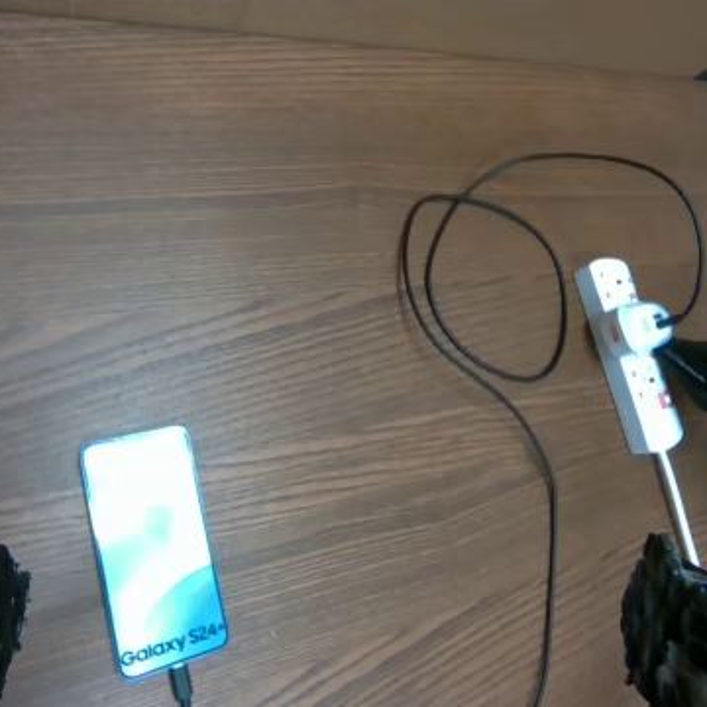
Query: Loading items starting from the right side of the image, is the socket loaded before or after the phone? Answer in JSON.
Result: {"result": "before"}
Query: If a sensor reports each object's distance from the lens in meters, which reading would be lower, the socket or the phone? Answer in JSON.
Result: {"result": "the phone"}
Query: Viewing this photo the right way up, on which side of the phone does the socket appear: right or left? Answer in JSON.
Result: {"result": "right"}
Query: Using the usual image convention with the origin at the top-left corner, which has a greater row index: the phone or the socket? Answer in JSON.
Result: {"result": "the phone"}
